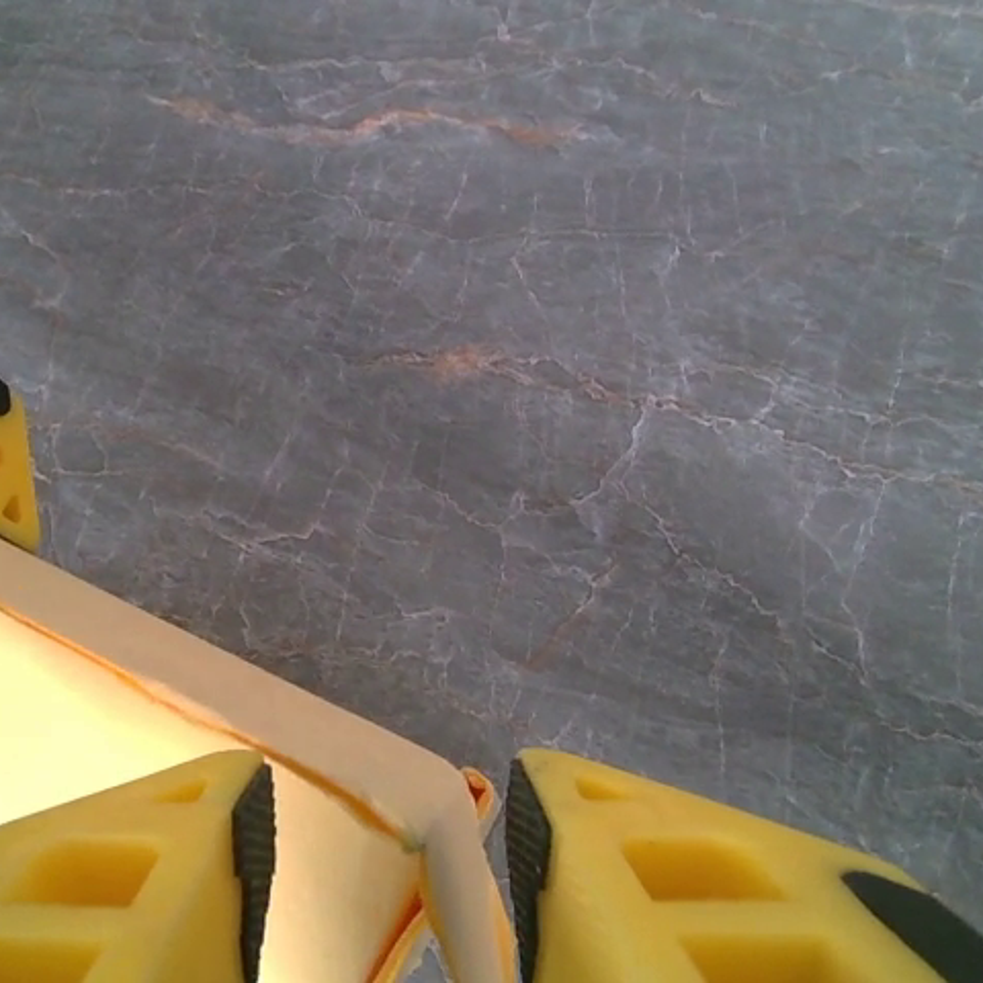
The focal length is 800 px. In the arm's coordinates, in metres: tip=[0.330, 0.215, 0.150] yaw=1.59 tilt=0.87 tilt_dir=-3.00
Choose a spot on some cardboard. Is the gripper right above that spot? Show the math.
Cardboard: pixel (3, 676)
Going straight down, the gripper lands at: (462, 810)
Offset right in the picture ~ -0.071 m
Offset up in the picture ~ 0.019 m
Picture right, in the arm's axes = (cos(yaw), sin(yaw)) = (cos(1.59), sin(1.59)) = (-0.019, 1.000)
Picture up, in the arm's axes = (-sin(yaw), cos(yaw)) = (-1.000, -0.019)
Move = offset right * picture right + offset up * picture up = -0.071 * (-0.019, 1.000) + 0.019 * (-1.000, -0.019) = (-0.018, -0.071) m
New position = tip + move = (0.330, 0.215) + (-0.018, -0.071) = (0.312, 0.144) m
Length of the move = sqrt((-0.018)**2 + (-0.071)**2) = 0.073 m
Lined up (within 0.02 m)? 0.073 >= 0.02, so no
